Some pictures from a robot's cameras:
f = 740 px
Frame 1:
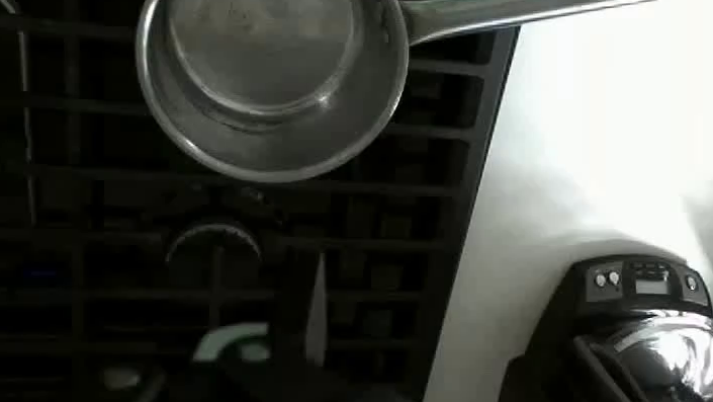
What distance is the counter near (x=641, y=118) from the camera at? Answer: 629mm
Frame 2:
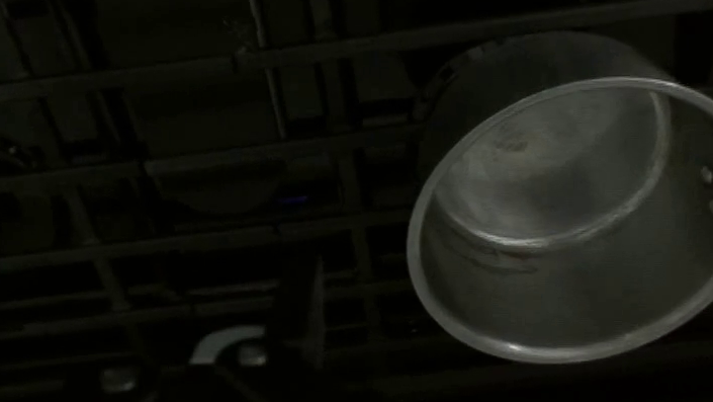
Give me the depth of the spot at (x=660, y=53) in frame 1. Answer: 602mm
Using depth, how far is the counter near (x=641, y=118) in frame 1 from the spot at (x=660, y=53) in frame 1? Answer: 58mm
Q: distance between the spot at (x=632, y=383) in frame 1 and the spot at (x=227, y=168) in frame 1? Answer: 393mm
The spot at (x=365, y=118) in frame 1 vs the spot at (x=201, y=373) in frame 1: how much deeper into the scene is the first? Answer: 358mm
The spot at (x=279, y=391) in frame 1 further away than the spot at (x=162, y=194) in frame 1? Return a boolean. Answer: False
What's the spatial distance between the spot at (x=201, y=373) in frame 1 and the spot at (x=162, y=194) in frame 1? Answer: 490mm
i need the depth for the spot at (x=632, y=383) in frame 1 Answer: 619mm
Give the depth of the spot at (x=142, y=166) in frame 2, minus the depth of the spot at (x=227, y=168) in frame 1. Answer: -67mm
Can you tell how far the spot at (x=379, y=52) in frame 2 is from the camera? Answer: 349mm
